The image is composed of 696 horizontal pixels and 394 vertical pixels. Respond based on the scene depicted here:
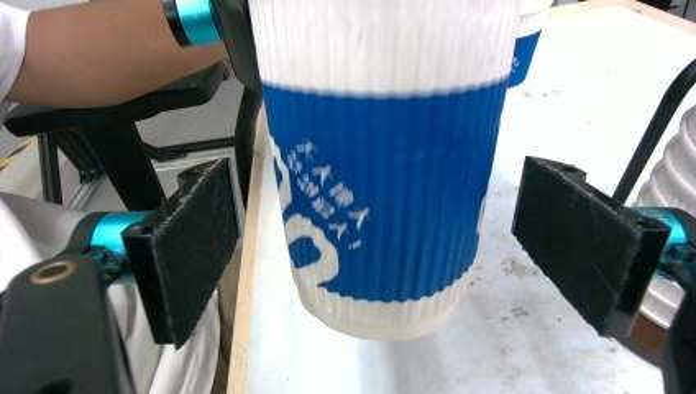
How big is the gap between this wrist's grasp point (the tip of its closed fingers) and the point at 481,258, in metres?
0.153

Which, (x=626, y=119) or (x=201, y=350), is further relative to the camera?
(x=626, y=119)

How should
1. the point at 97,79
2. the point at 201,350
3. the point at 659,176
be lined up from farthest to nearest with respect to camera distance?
the point at 97,79 > the point at 201,350 > the point at 659,176

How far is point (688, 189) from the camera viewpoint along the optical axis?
5.78 inches

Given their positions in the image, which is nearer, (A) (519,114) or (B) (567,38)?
(A) (519,114)

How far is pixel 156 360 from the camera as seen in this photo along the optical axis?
26.4 centimetres

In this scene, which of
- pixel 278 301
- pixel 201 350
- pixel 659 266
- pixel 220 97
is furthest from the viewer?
pixel 220 97

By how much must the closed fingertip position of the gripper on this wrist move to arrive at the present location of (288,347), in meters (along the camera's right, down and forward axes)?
(-0.044, 0.083, 0.100)

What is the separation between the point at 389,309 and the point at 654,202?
0.152 m

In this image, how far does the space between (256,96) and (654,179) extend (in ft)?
1.010

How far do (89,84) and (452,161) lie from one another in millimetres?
363

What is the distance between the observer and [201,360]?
0.924ft

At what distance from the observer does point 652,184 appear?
170 millimetres

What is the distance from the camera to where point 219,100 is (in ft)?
6.060

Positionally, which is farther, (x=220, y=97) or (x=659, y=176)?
(x=220, y=97)

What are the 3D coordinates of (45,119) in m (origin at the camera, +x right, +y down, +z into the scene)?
(-0.314, -0.080, 0.367)

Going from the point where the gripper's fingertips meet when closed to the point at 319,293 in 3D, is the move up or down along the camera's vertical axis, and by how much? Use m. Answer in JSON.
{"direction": "down", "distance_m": 0.021}

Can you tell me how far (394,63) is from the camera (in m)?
0.072

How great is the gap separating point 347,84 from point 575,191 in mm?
58

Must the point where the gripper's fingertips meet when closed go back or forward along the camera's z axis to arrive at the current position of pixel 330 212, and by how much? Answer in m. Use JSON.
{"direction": "back", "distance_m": 0.023}

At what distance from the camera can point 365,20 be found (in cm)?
6.9

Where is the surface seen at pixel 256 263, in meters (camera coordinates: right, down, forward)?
(-0.067, 0.049, 0.262)

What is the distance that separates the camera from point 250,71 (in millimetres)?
102

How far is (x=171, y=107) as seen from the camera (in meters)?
0.377

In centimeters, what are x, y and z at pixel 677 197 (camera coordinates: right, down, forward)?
(14.2, 0.1, 15.3)

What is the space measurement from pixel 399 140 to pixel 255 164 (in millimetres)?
293

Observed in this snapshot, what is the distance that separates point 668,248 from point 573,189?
21 millimetres
